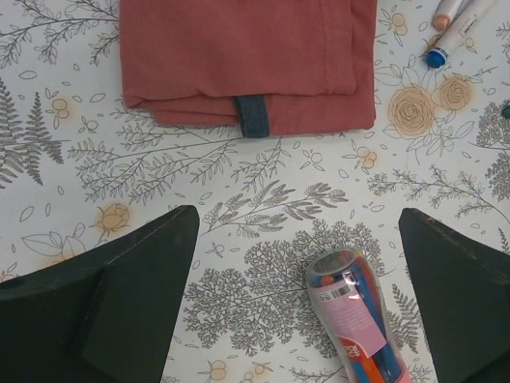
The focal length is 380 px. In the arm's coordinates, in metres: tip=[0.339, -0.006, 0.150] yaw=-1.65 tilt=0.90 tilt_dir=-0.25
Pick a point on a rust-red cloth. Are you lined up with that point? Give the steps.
Rust-red cloth: pixel (237, 20)
Spot straight below the gripper: (263, 195)
Gap right in the image ≈ -0.021 m
Gap up in the image ≈ 0.114 m
Image right, in the arm's axes = (cos(yaw), sin(yaw)) = (cos(-1.65), sin(-1.65)) = (-0.079, -0.997)
Image up, in the arm's axes = (-sin(yaw), cos(yaw)) = (0.997, -0.079)
Move = gap right · image right + gap up · image up = -0.021 · (-0.079, -0.997) + 0.114 · (0.997, -0.079) = (0.115, 0.012) m
New position = tip + move = (0.339, -0.006) + (0.115, 0.012) = (0.454, 0.006) m
Length of the move = √(0.115² + 0.012²) = 0.116 m
Lined up (within 0.02 m)? 0.116 ≥ 0.02, so no
